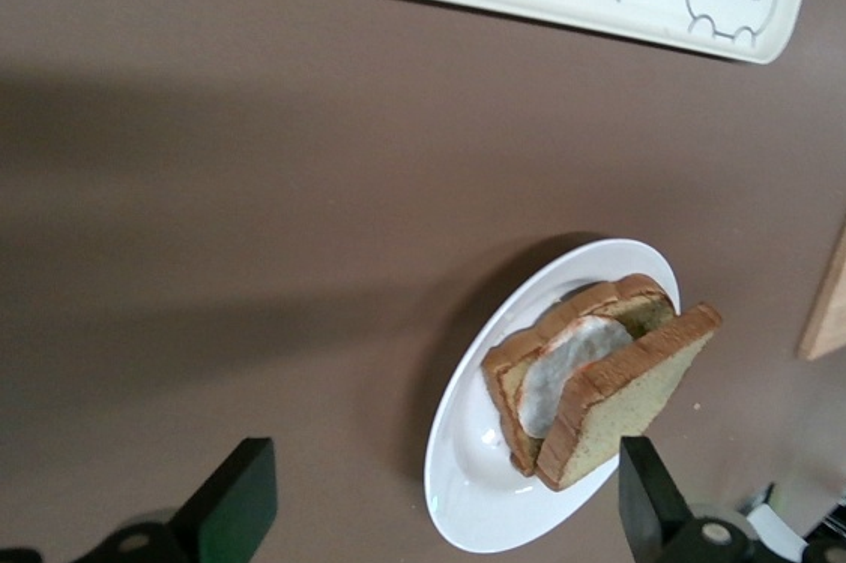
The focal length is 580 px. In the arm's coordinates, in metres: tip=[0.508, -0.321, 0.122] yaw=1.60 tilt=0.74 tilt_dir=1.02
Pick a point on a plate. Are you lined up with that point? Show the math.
Plate: pixel (489, 508)
Spot straight below the gripper: (286, 272)
Offset right in the picture ~ 0.090 m
Offset up in the picture ~ -0.204 m
Picture right, in the arm's axes = (cos(yaw), sin(yaw)) = (cos(1.60), sin(1.60)) = (-0.029, 1.000)
Picture up, in the arm's axes = (-sin(yaw), cos(yaw)) = (-1.000, -0.029)
Move = offset right * picture right + offset up * picture up = 0.090 * (-0.029, 1.000) + (-0.204) * (-1.000, -0.029) = (0.201, 0.096) m
New position = tip + move = (0.508, -0.321) + (0.201, 0.096) = (0.709, -0.225) m
Distance to move = sqrt(0.201**2 + 0.096**2) = 0.223 m
Lined up (within 0.02 m)? 0.223 >= 0.02, so no
